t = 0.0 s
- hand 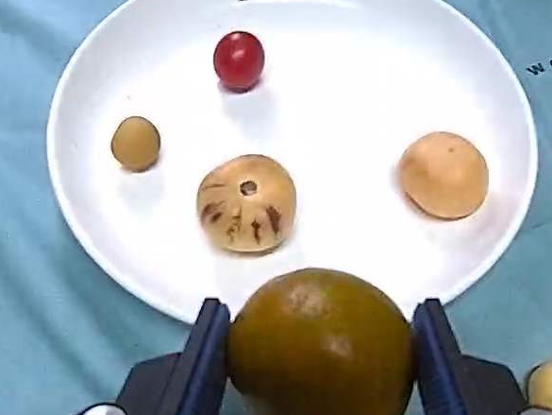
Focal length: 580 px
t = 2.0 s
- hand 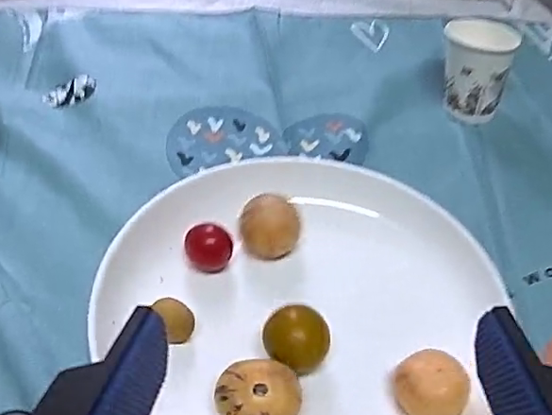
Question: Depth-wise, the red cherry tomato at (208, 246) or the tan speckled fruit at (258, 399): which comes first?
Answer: the tan speckled fruit

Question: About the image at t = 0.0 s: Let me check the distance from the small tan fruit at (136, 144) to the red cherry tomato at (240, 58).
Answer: approx. 7.5 centimeters

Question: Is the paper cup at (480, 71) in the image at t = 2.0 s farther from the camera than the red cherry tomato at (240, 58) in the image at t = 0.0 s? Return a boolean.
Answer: true

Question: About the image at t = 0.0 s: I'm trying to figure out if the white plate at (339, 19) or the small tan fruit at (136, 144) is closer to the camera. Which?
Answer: the small tan fruit

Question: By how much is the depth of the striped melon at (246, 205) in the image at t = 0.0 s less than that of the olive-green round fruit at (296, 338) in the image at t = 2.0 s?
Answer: 5.8 centimeters

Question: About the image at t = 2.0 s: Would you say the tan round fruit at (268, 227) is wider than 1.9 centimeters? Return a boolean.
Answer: true

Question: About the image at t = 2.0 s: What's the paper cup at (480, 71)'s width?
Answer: approx. 5.9 centimeters

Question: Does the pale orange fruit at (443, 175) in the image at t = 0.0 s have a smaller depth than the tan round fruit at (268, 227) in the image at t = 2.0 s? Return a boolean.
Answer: true

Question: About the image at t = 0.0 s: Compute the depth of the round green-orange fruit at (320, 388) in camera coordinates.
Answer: approx. 10.0 centimeters

